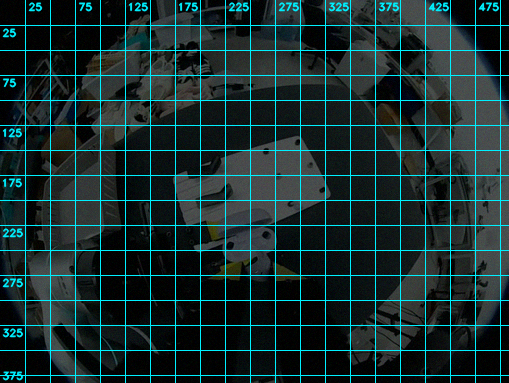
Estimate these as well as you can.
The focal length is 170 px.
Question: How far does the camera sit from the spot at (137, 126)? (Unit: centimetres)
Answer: 54.3

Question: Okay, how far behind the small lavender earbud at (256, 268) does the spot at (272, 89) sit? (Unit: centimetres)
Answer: 29.7

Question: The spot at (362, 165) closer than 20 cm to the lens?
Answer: no

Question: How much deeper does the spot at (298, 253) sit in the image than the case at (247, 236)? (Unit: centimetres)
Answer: 16.8

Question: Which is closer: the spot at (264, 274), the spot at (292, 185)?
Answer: spot at (264, 274)

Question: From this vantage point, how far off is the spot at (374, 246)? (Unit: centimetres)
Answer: 34.1

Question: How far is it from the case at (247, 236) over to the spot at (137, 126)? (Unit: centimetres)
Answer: 74.5

